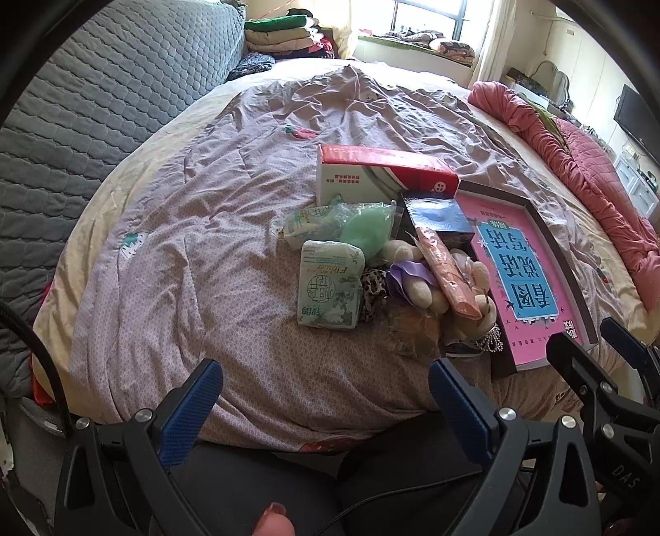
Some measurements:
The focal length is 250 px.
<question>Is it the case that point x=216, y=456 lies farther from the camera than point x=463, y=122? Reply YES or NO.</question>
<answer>NO</answer>
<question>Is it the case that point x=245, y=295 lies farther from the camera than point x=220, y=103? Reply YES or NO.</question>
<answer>NO</answer>
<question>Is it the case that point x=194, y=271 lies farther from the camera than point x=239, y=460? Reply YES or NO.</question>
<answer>YES</answer>
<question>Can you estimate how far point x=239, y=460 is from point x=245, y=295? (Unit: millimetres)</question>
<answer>159</answer>
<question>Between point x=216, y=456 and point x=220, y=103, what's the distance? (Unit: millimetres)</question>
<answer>842</answer>
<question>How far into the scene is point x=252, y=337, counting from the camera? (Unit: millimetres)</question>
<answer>220</answer>
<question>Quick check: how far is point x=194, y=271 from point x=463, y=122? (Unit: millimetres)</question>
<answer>818</answer>
